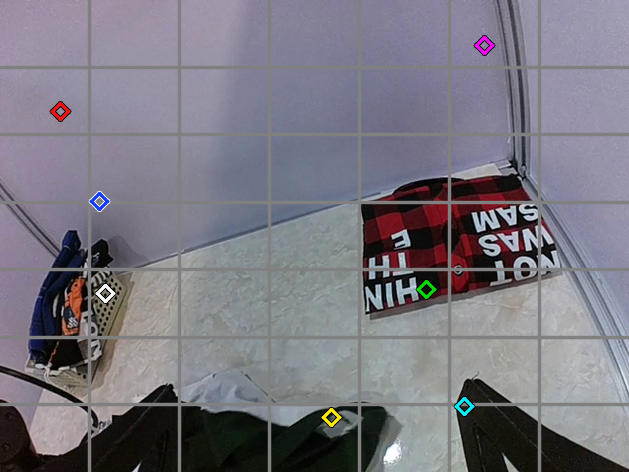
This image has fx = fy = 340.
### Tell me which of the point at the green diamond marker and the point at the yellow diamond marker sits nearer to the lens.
The point at the yellow diamond marker

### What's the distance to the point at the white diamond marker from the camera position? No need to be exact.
Around 65cm

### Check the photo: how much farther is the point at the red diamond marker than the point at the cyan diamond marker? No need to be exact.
Around 43cm

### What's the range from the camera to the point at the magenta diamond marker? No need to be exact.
Around 44cm

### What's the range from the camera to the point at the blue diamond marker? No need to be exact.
Around 67cm

